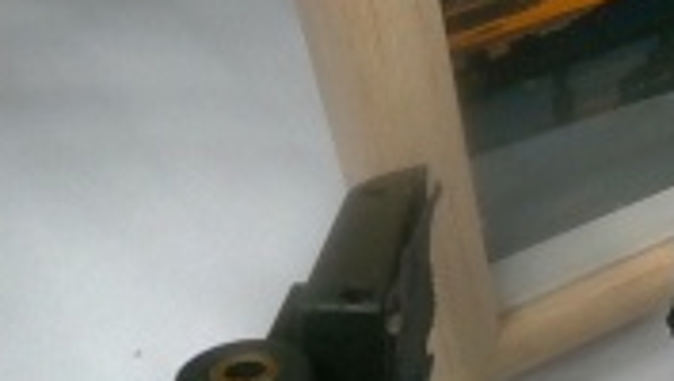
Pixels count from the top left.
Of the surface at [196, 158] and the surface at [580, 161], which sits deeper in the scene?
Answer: The surface at [196, 158].
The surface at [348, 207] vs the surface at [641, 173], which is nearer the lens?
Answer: The surface at [348, 207].
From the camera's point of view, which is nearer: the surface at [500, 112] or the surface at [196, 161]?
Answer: The surface at [500, 112].
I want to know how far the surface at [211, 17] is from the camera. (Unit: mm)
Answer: 250 millimeters.
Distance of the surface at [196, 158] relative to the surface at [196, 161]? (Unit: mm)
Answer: 1 millimeter.
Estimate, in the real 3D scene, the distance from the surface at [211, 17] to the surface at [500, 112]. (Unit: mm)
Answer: 126 millimeters.
